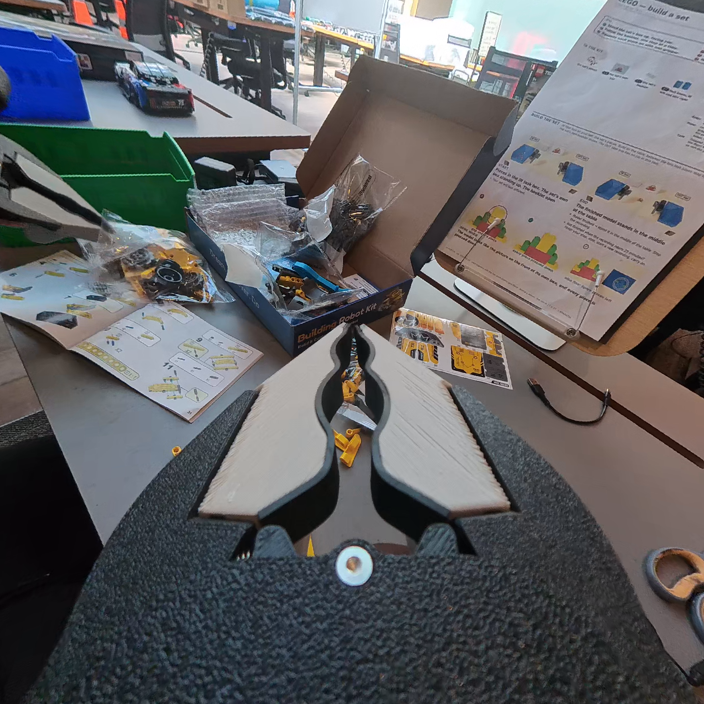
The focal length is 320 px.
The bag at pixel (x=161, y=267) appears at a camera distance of 18 inches.
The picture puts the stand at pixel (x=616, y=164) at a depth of 17 inches.
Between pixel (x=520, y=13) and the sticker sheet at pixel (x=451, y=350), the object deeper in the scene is pixel (x=520, y=13).
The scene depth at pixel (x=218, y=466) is 3 inches.
